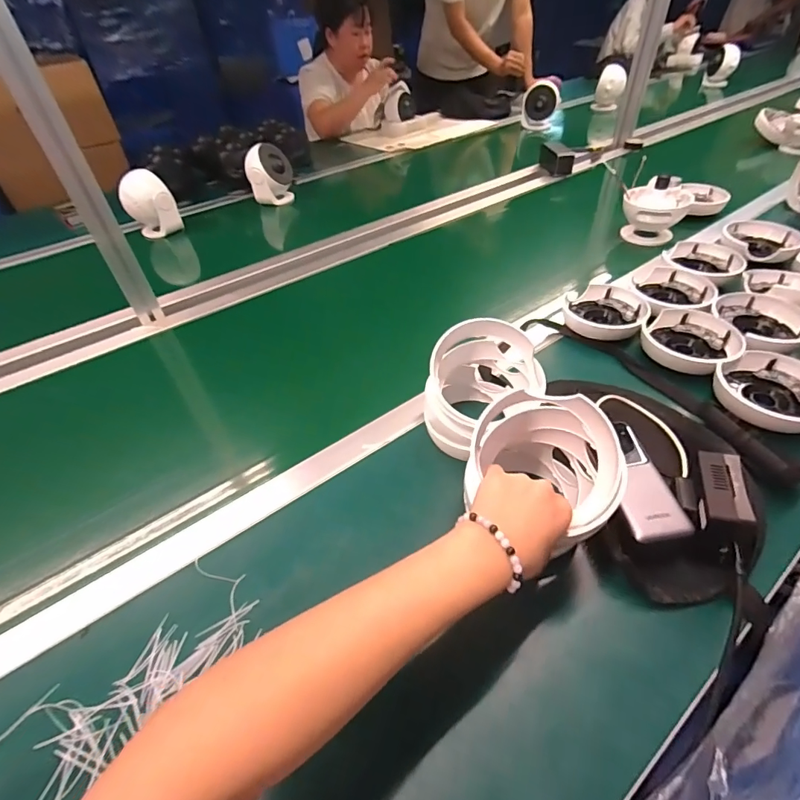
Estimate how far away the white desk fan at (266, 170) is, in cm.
113.0
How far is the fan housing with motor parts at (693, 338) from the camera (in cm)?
57.8
